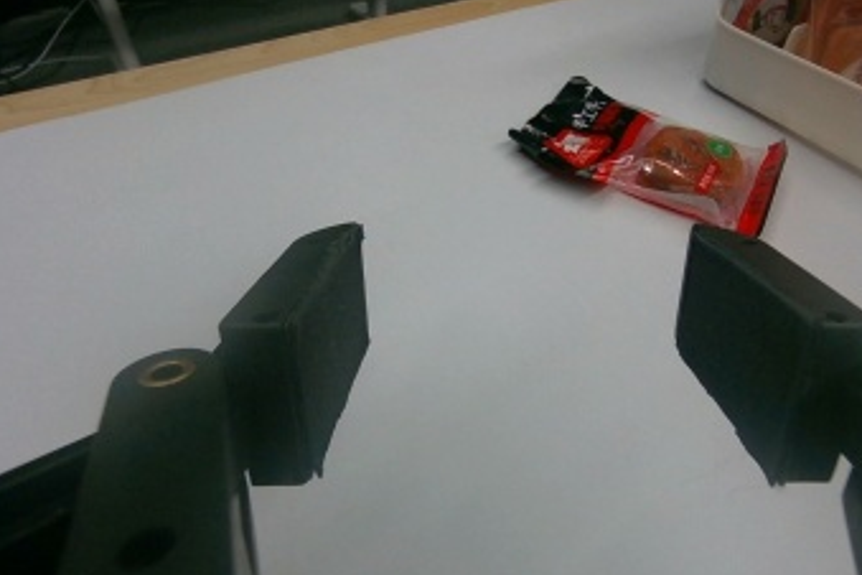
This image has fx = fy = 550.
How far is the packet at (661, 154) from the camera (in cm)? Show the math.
True size ≈ 14.8 cm
Endpoints: (538, 115), (773, 191)
Apparent size = √((773 - 538)² + (191 - 115)²) = 247 px
Depth = focal length · true size / apparent size = 550 · 14.8 / 247 = 33.0 cm
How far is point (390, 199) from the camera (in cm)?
29.9
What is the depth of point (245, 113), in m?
0.337
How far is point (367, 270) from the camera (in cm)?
26.3
